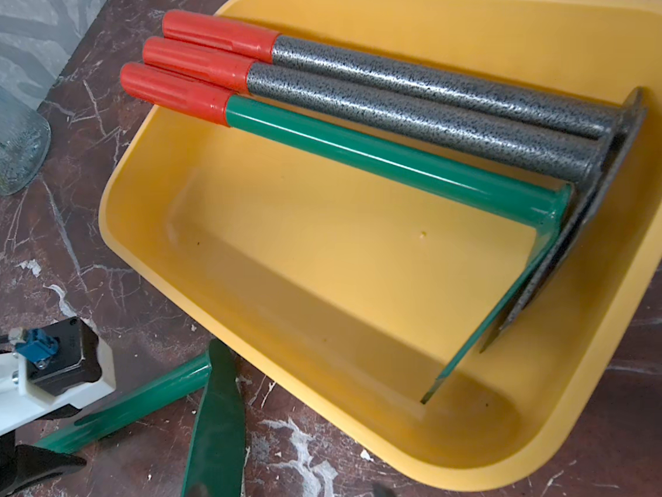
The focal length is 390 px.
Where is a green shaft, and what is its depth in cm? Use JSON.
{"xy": [515, 199], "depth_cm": 22.8}
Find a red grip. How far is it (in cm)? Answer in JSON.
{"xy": [223, 34], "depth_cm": 31.3}
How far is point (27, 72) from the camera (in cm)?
62.5
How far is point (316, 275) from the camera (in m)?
0.302
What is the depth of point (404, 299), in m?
0.268
